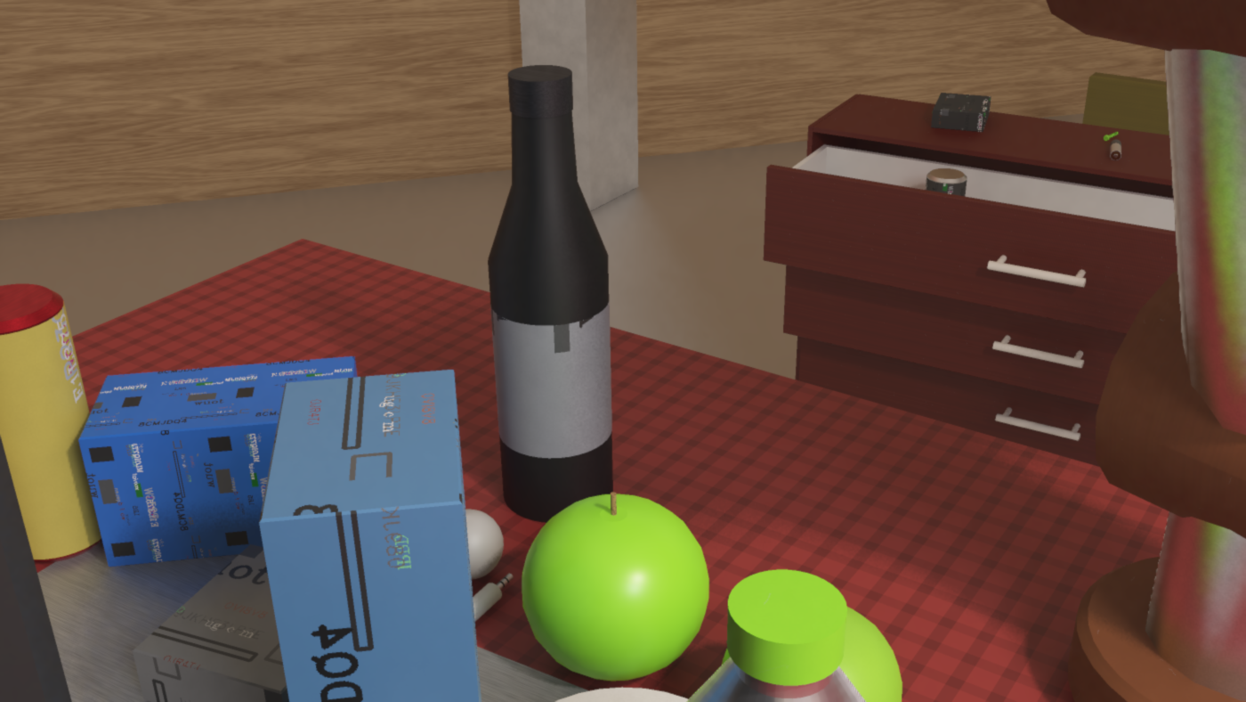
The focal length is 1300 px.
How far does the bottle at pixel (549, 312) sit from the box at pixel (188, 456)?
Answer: ~0.19 metres
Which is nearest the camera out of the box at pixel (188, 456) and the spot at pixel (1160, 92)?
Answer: the box at pixel (188, 456)
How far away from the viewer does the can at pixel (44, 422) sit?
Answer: ~0.62 metres
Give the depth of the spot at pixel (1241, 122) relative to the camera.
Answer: ~0.37 metres
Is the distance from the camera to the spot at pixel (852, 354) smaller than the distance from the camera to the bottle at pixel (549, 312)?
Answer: no
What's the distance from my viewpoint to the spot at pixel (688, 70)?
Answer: ~4.06 metres
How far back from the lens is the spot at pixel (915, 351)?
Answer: ~1.86 metres
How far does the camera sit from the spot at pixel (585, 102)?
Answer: ~3.57 metres
